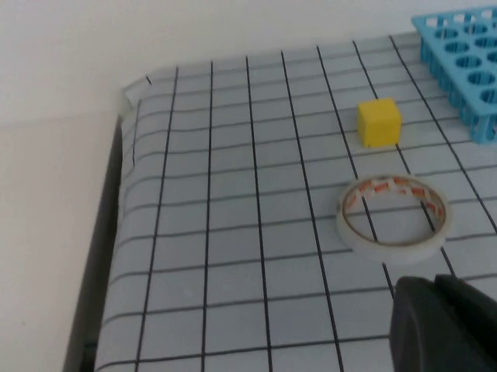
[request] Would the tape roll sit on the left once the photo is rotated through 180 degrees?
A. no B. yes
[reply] B
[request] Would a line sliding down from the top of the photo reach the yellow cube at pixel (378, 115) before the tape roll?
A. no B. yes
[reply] B
